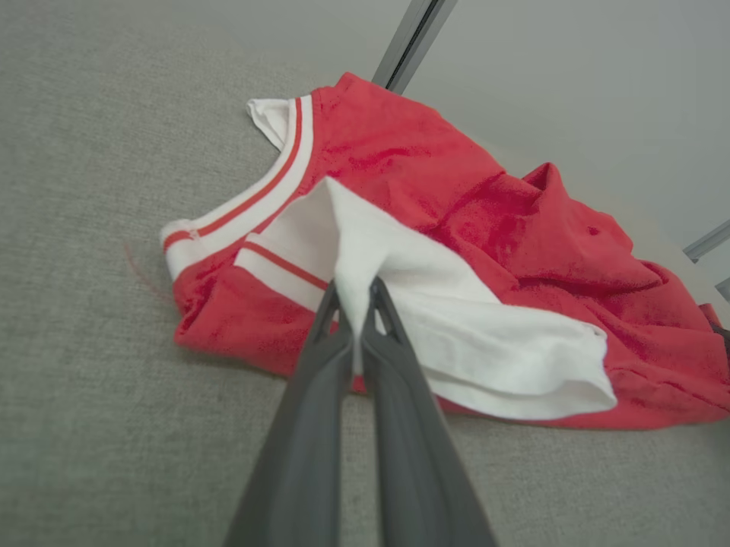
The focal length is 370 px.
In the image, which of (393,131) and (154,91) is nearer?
(154,91)

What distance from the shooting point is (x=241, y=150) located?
0.641ft

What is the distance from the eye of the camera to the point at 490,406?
0.138 meters

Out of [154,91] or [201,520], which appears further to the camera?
[154,91]

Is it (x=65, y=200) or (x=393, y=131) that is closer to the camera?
(x=65, y=200)

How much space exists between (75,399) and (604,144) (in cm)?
97.2

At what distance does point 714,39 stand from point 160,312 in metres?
0.970

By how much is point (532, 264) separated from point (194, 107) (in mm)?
206

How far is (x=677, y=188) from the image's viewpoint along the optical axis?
0.913 meters

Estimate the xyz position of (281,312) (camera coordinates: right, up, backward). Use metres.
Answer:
(-0.029, -0.014, -0.133)

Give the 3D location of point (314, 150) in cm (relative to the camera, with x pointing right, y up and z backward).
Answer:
(-2.9, 7.1, -21.2)

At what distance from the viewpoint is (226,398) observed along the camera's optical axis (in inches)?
4.95

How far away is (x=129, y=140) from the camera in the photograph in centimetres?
16.7

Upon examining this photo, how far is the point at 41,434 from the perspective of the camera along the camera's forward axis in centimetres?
10.0

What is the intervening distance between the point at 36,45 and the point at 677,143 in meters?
1.085

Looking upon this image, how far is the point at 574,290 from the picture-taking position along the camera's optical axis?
23.6 cm

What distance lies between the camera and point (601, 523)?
0.167 m
